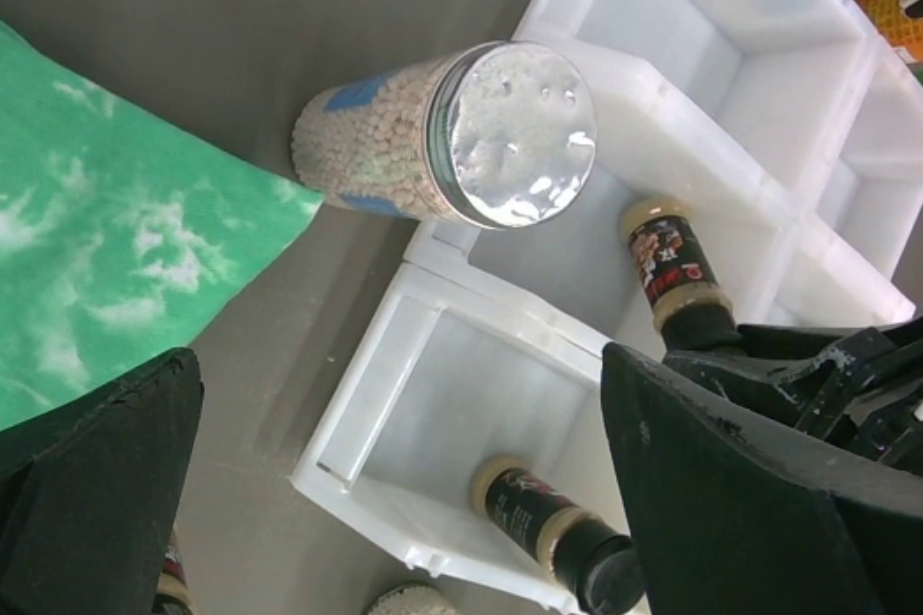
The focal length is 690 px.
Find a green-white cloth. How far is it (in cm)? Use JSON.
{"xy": [29, 237], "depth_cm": 26.3}
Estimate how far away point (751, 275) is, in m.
0.375
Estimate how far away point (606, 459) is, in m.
0.413
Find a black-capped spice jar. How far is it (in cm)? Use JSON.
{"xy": [585, 555], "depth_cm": 31.5}
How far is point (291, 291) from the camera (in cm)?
34.1
